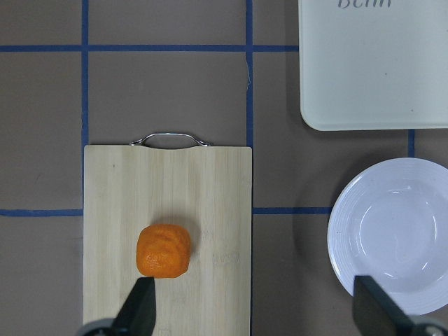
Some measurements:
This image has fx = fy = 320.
<question>what depth is the orange at 163,251 at
(in centimeters) A rough figure will do. Number only.</question>
<answer>40</answer>
<question>What's the depth to the surface at 22,294? (in centimeters) A rough figure will do. Number only.</question>
<answer>48</answer>
<question>Depth to the surface at 135,173, please. (in centimeters) A rough figure will do. Number only.</question>
<answer>47</answer>
<question>Of the surface at 130,299 and the surface at 84,61, which one is farther from the camera?</question>
<answer>surface at 84,61</answer>
<question>I'm wondering how far the surface at 407,272 is from the orange at 163,251. (in centimeters) A rough figure will do. Number only.</question>
<answer>36</answer>
<question>How far away does the surface at 365,274 sit from the point where this was shot? (in centimeters) A rough figure will do. Number only.</question>
<answer>47</answer>
<question>depth from camera for the surface at 284,297
(in centimeters) A rough figure will do. Number only.</question>
<answer>48</answer>
